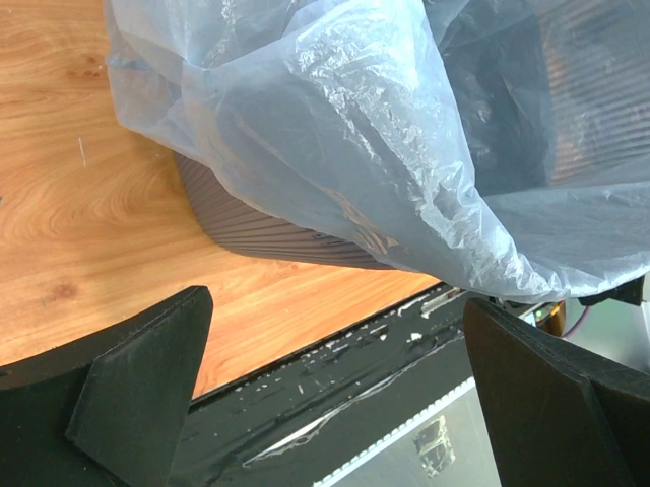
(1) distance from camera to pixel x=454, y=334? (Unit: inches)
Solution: 20.0 inches.
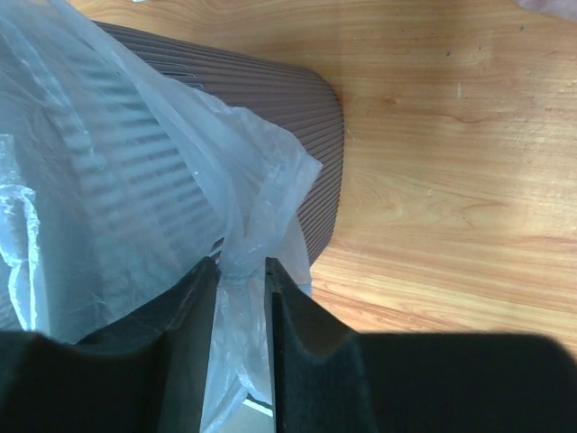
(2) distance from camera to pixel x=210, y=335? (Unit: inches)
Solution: 5.1 inches.
